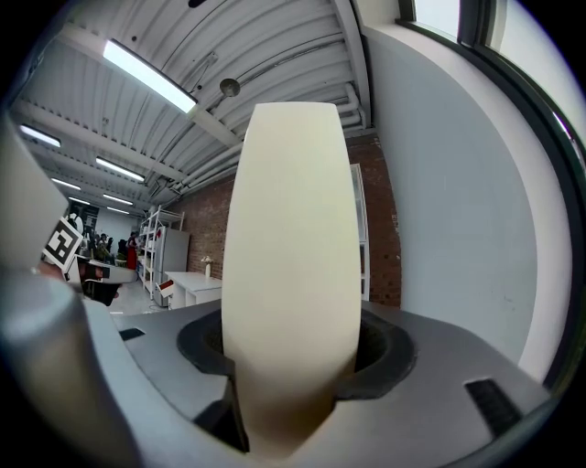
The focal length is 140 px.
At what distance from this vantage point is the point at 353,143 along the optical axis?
139.8 centimetres

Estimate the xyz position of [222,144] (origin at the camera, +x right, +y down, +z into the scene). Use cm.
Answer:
(-121.5, -146.9, 199.7)

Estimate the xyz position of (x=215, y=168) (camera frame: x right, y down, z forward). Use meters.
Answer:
(-1.331, -1.053, 2.056)

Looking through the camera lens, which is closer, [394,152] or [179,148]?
[394,152]

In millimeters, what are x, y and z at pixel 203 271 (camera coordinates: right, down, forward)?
(-1591, 718, 2139)

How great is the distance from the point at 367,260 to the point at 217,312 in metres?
1.007

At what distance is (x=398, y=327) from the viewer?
0.042 m

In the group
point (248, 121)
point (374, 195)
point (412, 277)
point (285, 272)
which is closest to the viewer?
point (285, 272)

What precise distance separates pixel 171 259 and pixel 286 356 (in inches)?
124.18

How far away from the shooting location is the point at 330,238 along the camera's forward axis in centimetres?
6.8

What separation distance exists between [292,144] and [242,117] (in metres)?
2.170

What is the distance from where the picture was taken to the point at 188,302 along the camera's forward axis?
4.314 feet

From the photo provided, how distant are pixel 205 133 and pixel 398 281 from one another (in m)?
3.137

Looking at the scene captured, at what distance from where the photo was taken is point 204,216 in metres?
2.425

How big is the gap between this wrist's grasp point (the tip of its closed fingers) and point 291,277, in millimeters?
54

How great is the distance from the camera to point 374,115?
44.68 inches

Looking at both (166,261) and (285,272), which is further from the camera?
(166,261)

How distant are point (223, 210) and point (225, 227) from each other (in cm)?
31.3

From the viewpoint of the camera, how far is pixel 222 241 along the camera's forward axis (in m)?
2.035

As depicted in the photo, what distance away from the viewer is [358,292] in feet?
0.199

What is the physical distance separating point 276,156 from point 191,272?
2794 mm

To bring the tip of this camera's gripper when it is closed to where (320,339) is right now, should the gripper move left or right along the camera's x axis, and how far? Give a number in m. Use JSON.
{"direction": "right", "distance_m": 0.019}

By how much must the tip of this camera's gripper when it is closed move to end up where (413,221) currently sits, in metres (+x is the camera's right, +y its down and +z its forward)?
(0.840, -0.114, 0.683)

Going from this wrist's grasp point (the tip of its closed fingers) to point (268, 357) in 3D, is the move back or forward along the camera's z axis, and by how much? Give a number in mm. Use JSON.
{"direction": "back", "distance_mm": 54}

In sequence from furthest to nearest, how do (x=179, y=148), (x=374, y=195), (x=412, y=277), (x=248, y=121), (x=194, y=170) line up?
(x=194, y=170) → (x=179, y=148) → (x=248, y=121) → (x=374, y=195) → (x=412, y=277)

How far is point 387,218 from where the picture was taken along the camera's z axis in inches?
44.67

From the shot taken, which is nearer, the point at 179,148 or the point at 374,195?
the point at 374,195
